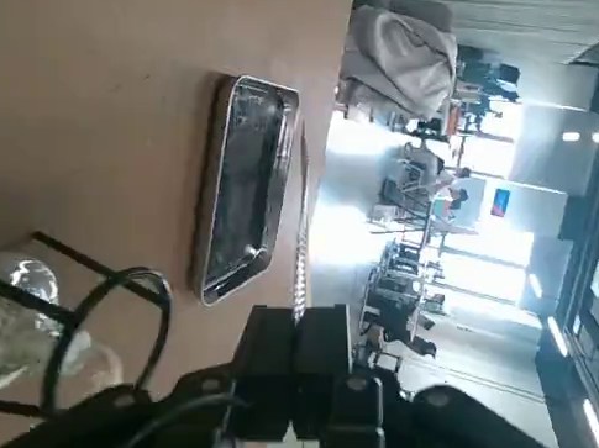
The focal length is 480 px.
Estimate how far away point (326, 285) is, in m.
4.629
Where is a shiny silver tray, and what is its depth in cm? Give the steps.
Location: (256, 112)
Opposite edges: (227, 296), (259, 81)
Apparent size = sqrt((259 - 227)^2 + (296 - 81)^2) = 217 px
True size ≈ 26.7 cm
Distance from the camera = focal length * true size / apparent size = 480 * 26.7 / 217 = 59.1 cm
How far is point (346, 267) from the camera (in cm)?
530.1
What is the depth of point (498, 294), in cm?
601.8
